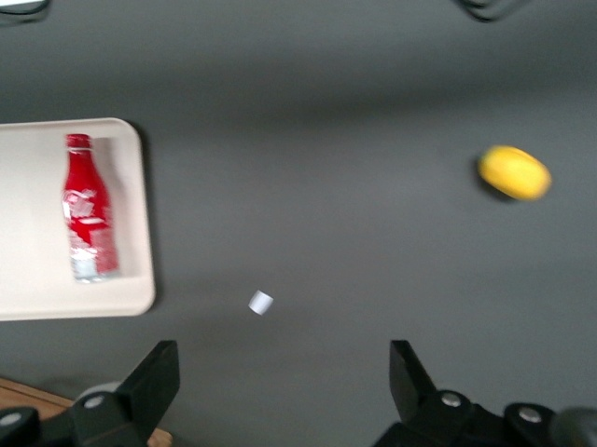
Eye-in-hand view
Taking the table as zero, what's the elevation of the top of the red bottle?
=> 4.2 centimetres
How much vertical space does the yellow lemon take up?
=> 4.2 centimetres
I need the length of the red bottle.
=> 19.2 centimetres
